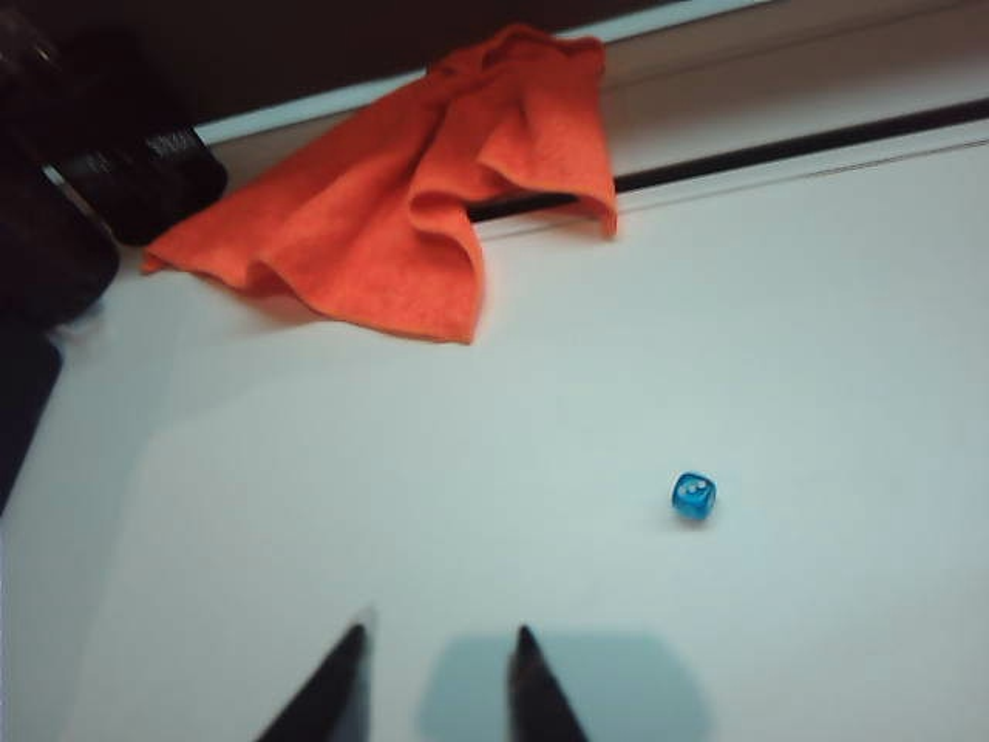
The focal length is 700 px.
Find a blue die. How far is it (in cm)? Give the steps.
Location: (694, 495)
Opposite edges: (690, 522), (696, 472)
Size in the image = sqrt((696 - 690)^2 + (522 - 472)^2) = 50 px
Actual size ≈ 1.7 cm
Depth = focal length * actual size / size in the image = 700 * 1.7 / 50 = 23.8 cm
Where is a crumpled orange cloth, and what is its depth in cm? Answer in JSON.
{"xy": [419, 203], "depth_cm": 35.2}
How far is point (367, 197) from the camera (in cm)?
36.9
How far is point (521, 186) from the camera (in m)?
0.34
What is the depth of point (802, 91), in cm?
35.1
